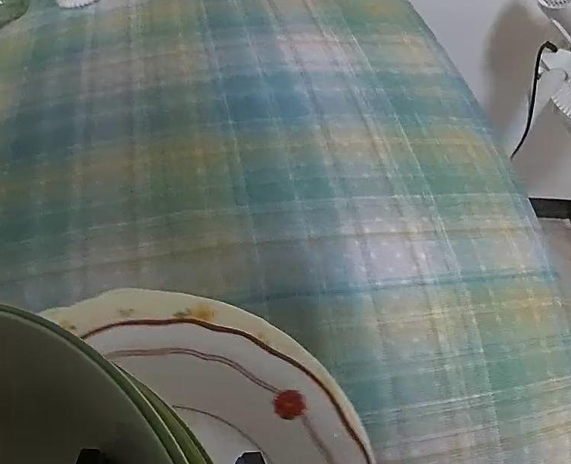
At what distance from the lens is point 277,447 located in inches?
6.81

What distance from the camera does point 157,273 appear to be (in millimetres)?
255

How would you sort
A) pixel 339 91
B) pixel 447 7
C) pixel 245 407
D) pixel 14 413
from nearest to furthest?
pixel 14 413, pixel 245 407, pixel 339 91, pixel 447 7

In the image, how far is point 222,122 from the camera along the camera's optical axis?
1.052 feet

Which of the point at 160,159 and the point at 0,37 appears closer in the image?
the point at 160,159

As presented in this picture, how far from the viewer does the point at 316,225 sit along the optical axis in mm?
280

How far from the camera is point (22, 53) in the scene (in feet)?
1.21

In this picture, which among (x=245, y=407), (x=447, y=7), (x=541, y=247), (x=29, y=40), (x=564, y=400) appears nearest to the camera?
(x=245, y=407)

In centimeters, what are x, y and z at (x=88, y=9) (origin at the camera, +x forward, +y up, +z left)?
(40.7, 23.7, 17.6)

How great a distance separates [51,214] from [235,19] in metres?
0.24

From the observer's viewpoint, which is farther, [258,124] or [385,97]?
[385,97]

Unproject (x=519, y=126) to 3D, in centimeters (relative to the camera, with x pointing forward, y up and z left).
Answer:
(89.5, 24.7, -50.3)

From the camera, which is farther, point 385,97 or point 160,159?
point 385,97

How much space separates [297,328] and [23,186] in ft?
0.68

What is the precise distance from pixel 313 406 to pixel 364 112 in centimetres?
23.3

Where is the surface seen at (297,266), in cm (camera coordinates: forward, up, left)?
(26.4, -1.9, -0.7)

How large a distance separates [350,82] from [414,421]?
249 millimetres

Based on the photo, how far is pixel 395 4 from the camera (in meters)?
0.43

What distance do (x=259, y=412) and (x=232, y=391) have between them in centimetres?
1.4

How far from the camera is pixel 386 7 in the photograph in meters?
0.43

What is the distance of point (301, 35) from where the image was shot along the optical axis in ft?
1.26

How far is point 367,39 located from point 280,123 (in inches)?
5.60

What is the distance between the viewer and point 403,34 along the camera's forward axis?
40.3 centimetres
